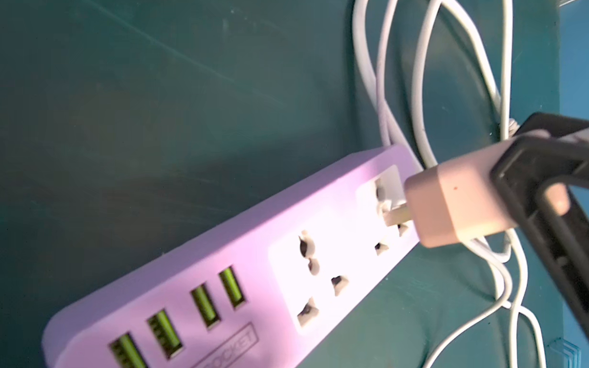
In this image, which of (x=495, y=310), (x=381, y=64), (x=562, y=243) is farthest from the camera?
(x=495, y=310)

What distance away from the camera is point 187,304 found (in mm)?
86

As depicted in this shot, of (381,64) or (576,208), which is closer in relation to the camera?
(576,208)

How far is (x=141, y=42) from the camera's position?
116mm

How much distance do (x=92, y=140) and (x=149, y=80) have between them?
0.088ft

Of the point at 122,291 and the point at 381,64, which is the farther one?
the point at 381,64

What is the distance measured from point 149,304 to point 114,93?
65mm

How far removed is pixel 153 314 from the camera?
0.265 feet

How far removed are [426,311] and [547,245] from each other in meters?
0.146

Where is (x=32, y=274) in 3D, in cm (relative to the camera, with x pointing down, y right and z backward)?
(2.4, -7.3, -9.0)

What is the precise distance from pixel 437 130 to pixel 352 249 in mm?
152

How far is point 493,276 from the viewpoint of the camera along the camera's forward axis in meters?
0.292

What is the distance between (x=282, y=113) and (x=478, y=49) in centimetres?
21.6

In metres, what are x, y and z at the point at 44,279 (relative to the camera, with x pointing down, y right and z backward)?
(0.026, -0.071, -0.092)

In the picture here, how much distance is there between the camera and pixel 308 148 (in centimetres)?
15.8

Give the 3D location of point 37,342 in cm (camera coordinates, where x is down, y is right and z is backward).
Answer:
(4.2, -7.2, -8.9)

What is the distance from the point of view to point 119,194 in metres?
0.106

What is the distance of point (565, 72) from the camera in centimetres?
50.0

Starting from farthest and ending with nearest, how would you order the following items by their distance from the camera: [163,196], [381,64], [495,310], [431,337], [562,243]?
[495,310], [431,337], [381,64], [163,196], [562,243]

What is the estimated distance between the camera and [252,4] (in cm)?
14.5

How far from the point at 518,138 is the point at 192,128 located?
107mm

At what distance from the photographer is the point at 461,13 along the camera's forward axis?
251 mm

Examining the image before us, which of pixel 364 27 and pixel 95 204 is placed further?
pixel 364 27
